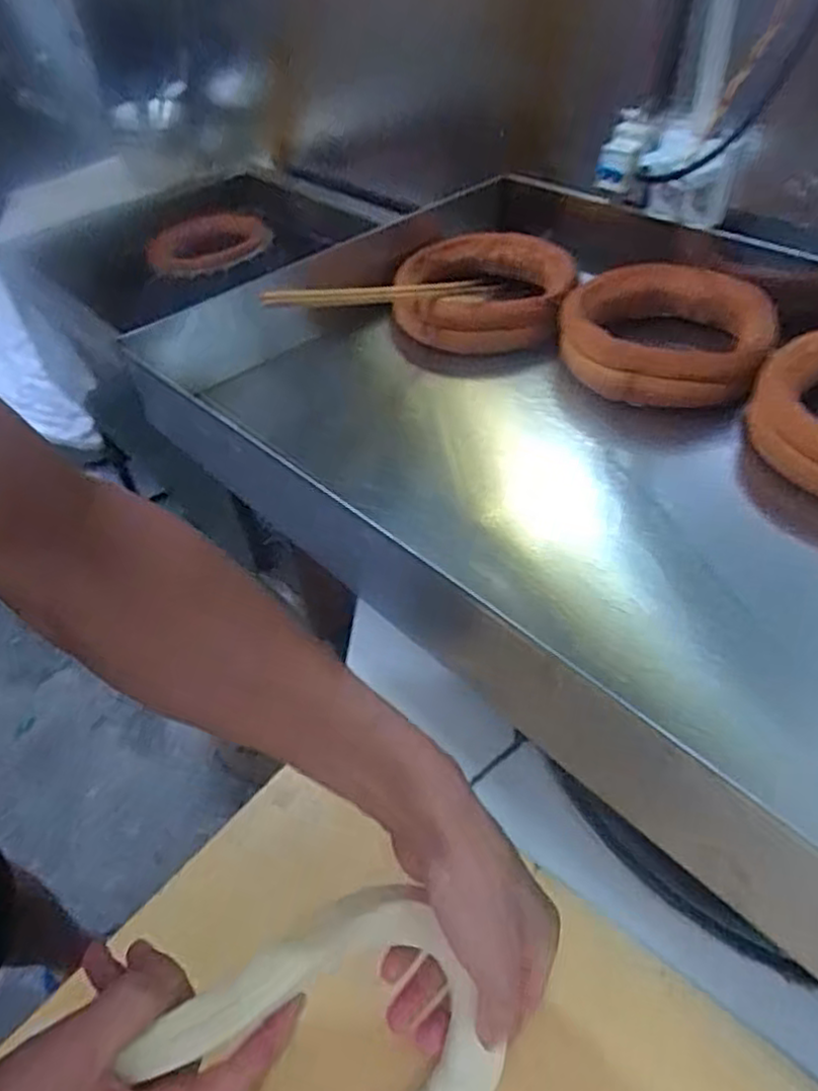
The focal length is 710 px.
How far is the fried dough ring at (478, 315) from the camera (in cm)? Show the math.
Edge pixels: (393, 282), (576, 282)
True size ≈ 23.5 cm
Apparent size = 576 - 393 = 183 px
Depth = focal length * true size / apparent size = 710 * 23.5 / 183 = 91.2 cm
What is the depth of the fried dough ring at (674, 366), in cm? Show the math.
Edge pixels: (558, 336), (779, 335)
True size ≈ 25.2 cm
Apparent size = sqrt((779 - 558)^2 + (336 - 335)^2) = 221 px
Depth = focal length * true size / apparent size = 710 * 25.2 / 221 = 81.0 cm
